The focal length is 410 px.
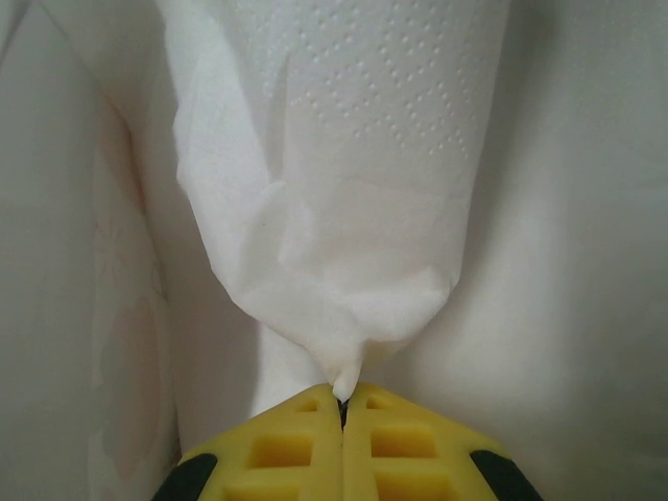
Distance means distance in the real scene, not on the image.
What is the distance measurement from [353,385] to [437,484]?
26 millimetres

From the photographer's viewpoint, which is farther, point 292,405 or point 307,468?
point 292,405

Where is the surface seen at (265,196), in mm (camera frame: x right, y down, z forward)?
(-12, -9, 70)

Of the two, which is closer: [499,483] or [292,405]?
[499,483]

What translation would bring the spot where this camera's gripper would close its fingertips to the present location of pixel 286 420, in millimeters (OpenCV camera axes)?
(-10, -5, -20)

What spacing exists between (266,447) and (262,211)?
1.60 inches

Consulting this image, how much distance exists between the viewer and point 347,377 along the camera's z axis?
79 millimetres

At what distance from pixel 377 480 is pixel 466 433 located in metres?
0.019

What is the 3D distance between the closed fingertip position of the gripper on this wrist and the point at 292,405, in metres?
0.018

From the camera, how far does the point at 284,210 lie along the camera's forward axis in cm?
7.1

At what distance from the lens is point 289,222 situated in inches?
2.81

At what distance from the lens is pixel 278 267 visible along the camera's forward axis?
0.074 meters

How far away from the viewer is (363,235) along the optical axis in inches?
2.84

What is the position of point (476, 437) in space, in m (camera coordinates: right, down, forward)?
(0.023, 0.031, 0.066)

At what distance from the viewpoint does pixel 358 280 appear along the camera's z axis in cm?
7.6

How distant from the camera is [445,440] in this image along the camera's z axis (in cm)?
6.6

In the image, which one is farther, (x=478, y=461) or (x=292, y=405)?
(x=292, y=405)

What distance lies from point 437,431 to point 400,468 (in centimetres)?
1.3

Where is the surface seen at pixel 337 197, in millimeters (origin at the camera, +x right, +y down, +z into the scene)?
(0, -9, 69)

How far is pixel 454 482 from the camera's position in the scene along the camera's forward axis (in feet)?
0.185

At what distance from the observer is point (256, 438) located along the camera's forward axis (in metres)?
0.068
